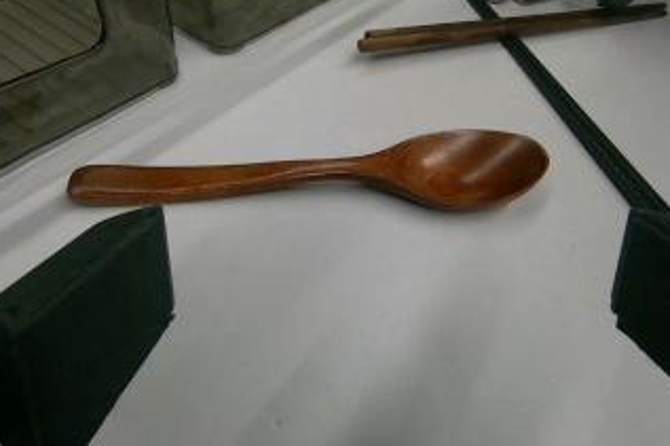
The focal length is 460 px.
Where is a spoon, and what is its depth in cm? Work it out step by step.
Position in the image: (461, 170)
Opposite edges: (81, 169), (546, 169)
Span in pixels = 546 - 81 = 465 px
Physical span ~ 17.9 cm
Depth = focal length * physical span / span in pixels = 460 * 17.9 / 465 = 17.7 cm
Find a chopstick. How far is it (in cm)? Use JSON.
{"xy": [385, 39], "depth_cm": 24.3}
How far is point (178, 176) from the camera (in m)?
0.174
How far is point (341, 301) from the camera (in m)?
0.156
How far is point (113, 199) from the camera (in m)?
0.166
